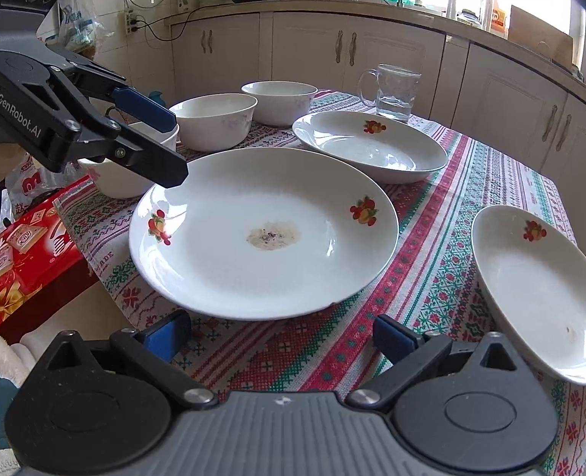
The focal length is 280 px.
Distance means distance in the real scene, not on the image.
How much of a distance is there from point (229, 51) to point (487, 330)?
156.9 centimetres

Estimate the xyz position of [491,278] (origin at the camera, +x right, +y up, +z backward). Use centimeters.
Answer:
(15.6, -3.0, -18.1)

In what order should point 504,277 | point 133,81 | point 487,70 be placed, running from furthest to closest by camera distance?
point 133,81 → point 487,70 → point 504,277

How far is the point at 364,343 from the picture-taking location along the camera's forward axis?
14.6 cm

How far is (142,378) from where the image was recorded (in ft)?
0.206

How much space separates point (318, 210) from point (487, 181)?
0.897 ft

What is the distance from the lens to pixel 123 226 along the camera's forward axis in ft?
0.702

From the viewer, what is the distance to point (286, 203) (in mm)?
235

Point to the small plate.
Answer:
(535, 288)

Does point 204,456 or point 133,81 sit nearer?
point 204,456

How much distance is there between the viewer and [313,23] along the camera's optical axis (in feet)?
2.995

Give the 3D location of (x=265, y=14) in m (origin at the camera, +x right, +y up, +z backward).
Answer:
(-0.113, 1.023, -0.989)

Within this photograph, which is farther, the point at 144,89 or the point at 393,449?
the point at 144,89

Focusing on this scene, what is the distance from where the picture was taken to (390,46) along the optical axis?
81.4cm

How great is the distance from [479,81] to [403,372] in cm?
103.6

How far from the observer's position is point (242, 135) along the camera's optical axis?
12.74 inches

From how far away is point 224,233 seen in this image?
0.205 m

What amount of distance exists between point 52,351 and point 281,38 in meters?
1.347
